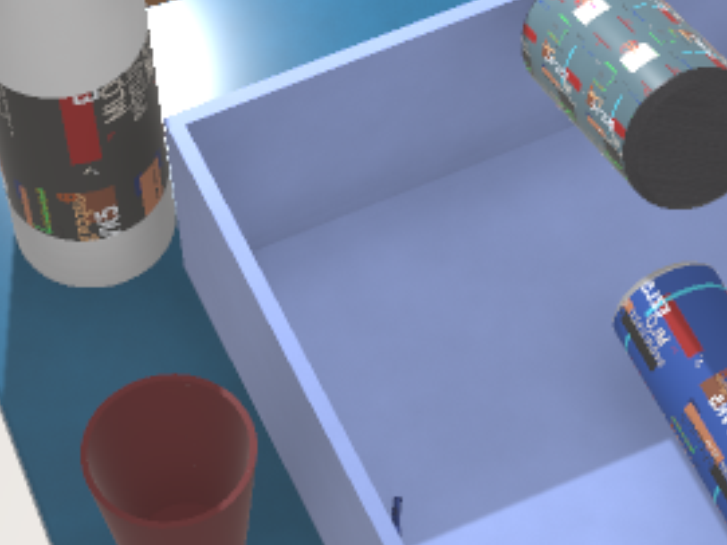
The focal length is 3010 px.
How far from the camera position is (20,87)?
4.187ft

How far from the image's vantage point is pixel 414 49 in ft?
4.381

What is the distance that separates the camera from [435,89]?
4.487ft

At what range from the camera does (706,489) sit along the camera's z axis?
1.335m

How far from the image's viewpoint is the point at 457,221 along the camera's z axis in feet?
4.643
